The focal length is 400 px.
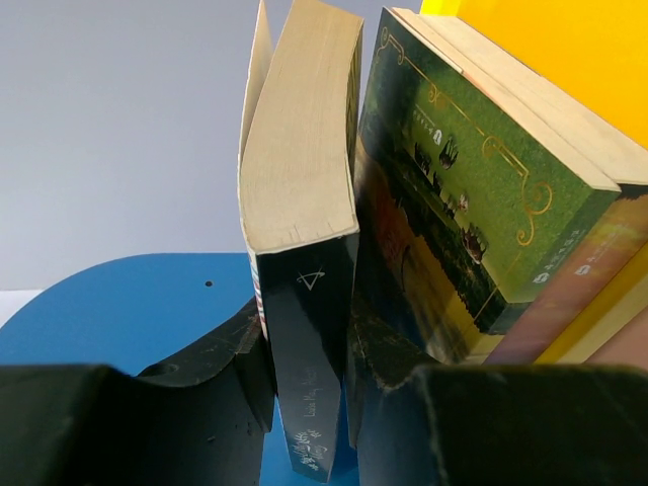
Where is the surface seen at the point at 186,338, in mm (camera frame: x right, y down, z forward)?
(-98, 63, 276)

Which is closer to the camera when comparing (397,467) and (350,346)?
(397,467)

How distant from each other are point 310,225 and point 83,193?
0.542m

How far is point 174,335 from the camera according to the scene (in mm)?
276

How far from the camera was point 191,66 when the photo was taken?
0.425 meters

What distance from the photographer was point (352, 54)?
0.110m

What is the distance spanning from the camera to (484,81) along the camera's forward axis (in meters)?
0.124

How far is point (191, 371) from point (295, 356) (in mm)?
40

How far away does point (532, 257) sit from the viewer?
0.330ft

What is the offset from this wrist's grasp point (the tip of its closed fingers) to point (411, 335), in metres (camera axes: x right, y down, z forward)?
(0.042, 0.021, 0.020)

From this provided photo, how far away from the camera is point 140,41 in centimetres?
40.3

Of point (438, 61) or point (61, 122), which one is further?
point (61, 122)

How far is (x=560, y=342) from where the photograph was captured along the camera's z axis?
135 mm

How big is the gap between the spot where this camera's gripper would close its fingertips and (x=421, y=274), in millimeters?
45

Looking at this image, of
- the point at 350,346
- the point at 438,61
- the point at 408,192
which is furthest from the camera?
the point at 408,192

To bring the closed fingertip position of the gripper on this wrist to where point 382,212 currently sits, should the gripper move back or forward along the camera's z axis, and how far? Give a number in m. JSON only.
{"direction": "forward", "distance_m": 0.047}

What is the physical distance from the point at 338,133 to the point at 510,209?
0.052m

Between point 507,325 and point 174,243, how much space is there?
0.550 metres

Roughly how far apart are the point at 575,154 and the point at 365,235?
0.435ft

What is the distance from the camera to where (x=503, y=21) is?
16.0 cm

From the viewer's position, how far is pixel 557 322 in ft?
0.420

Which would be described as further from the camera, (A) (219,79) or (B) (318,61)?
(A) (219,79)

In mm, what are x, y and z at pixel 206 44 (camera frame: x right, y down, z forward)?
(-127, -214, 412)

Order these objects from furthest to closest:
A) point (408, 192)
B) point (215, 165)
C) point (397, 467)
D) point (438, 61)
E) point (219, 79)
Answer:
point (215, 165)
point (219, 79)
point (408, 192)
point (438, 61)
point (397, 467)

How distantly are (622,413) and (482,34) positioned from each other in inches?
7.22

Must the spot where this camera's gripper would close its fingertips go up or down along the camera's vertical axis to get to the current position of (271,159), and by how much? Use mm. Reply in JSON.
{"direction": "up", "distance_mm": 36}

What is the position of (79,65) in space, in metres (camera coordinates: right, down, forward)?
(-0.259, -0.192, 0.410)
